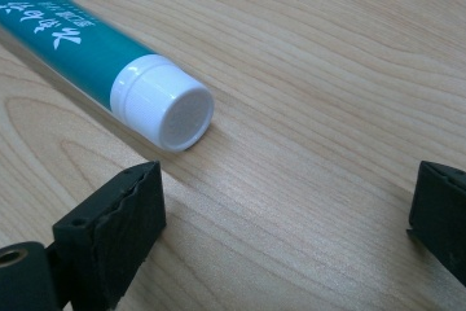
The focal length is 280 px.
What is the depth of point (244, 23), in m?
0.15
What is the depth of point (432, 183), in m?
0.07
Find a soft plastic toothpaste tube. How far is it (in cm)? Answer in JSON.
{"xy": [150, 95], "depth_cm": 9.1}
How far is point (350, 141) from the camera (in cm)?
11.3
